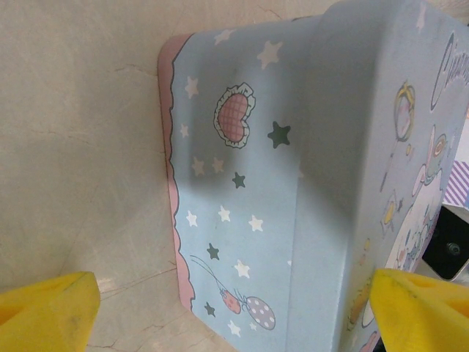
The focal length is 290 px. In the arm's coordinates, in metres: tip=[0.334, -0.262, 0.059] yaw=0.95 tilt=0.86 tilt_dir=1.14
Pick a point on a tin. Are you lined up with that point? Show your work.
Tin: at (242, 184)
Where the gripper would land if lowered straight down: (232, 285)
Offset right in the image ~ 0.003 m
Offset up in the image ~ 0.034 m
Image right, in the arm's axes = (cos(yaw), sin(yaw)) = (cos(0.95), sin(0.95)) = (0.582, 0.813)
Image up, in the arm's axes = (-sin(yaw), cos(yaw)) = (-0.813, 0.582)
Move = offset right * image right + offset up * image up = 0.003 * (0.582, 0.813) + 0.034 * (-0.813, 0.582) = (-0.026, 0.022) m
Goal = tip + move = (0.334, -0.262) + (-0.026, 0.022) = (0.308, -0.240) m
Distance to move = sqrt((-0.026)**2 + 0.022**2) = 0.034 m
Lined up (within 0.02 m)? 0.034 >= 0.02, so no
